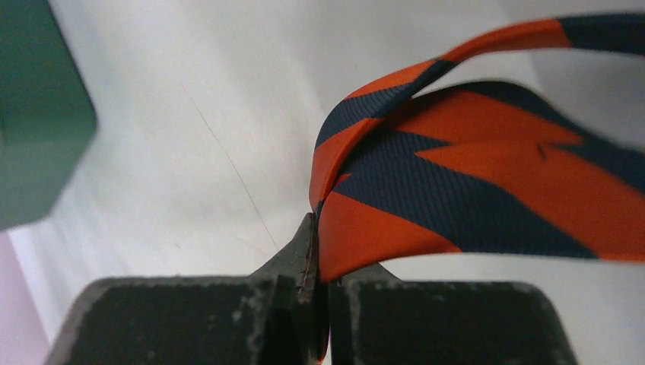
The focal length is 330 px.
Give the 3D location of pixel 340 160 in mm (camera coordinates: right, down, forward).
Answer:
(5, -7, 106)

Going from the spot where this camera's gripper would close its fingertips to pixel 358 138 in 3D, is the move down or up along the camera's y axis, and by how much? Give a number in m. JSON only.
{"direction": "up", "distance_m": 0.032}

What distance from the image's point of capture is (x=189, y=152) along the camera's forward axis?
0.274 metres

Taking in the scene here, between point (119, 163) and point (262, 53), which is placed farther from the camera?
point (119, 163)

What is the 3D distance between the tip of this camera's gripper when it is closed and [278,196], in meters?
0.084

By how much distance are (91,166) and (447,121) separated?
424 millimetres

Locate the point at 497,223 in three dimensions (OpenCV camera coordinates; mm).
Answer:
(40, 9, 75)

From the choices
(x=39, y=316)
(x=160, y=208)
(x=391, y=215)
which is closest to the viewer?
(x=391, y=215)

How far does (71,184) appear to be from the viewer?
0.425 metres

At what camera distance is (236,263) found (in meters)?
0.266

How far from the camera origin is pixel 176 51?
26.2cm

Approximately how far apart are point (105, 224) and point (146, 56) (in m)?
0.220

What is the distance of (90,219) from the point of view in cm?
41.2

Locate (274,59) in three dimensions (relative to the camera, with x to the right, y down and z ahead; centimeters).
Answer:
(-3.3, -7.9, 20.9)

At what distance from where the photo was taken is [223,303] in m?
0.033

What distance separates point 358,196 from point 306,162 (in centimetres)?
11.7

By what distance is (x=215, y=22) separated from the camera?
23.2cm

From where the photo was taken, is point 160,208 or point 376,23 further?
point 160,208

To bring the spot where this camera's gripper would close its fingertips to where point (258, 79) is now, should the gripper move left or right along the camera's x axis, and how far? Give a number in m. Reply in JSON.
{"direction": "left", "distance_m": 0.044}

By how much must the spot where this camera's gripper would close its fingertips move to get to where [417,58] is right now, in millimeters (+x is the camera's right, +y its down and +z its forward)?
(46, -79, 11)

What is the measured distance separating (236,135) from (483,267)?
18.0 cm

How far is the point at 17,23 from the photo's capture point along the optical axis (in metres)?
0.329

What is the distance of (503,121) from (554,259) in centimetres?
8.9

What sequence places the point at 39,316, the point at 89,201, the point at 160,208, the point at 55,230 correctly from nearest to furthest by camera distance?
1. the point at 160,208
2. the point at 89,201
3. the point at 55,230
4. the point at 39,316

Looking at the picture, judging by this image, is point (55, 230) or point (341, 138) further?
point (55, 230)

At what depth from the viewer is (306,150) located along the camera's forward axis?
20.7cm

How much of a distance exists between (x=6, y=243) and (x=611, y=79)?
0.957 meters
